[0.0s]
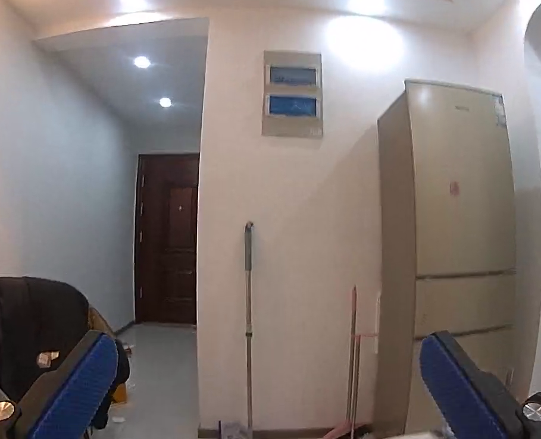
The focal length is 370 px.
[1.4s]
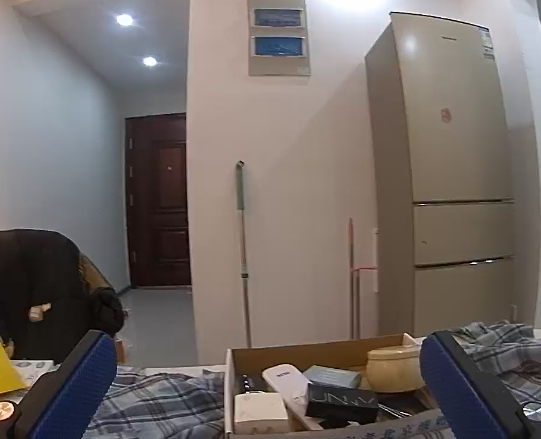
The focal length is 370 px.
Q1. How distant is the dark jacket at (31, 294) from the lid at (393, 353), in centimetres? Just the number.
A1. 139

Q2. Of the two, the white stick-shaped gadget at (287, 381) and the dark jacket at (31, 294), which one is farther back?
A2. dark jacket

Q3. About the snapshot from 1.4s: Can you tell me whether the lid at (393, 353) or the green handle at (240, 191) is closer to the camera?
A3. lid

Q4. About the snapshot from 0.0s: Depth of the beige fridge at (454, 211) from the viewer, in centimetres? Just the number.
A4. 136

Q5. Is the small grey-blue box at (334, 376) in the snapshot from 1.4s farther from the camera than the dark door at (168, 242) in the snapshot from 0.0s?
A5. nope

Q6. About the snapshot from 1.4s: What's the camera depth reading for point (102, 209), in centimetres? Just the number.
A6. 360

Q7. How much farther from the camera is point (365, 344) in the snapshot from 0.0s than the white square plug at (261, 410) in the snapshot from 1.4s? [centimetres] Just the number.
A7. 149

